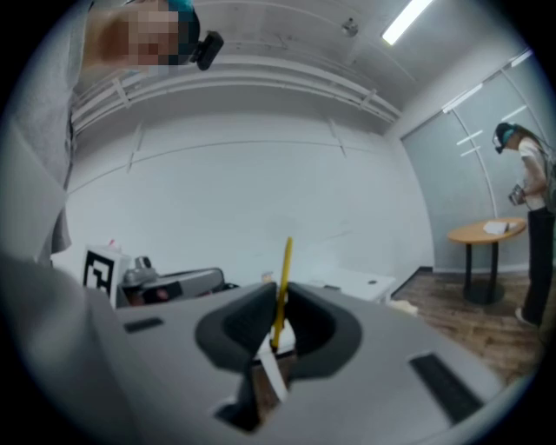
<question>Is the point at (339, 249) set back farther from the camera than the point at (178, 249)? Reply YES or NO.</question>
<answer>YES</answer>
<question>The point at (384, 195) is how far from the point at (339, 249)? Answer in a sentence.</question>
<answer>The real-world distance between the point at (339, 249) and the point at (384, 195) is approximately 1.16 m.</answer>
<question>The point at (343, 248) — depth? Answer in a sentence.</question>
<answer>The distance from the camera to the point at (343, 248) comes out to 1.26 m.</answer>
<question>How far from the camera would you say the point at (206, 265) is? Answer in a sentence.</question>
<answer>The point at (206, 265) lies at roughly 0.93 m from the camera.</answer>
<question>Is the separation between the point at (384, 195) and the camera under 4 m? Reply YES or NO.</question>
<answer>YES</answer>
